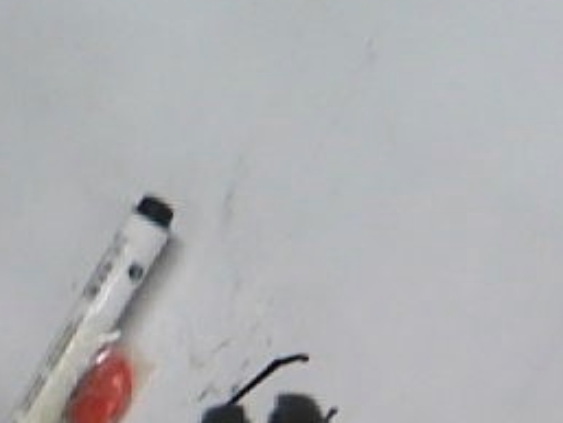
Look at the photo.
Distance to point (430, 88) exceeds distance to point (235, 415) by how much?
24.4cm.
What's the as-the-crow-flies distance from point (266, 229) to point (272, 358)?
4.6cm.
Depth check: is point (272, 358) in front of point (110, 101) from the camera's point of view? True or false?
True.
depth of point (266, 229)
36.7cm.
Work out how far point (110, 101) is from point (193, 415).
13.9cm.
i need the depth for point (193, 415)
35.7cm.
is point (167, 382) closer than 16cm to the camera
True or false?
False.
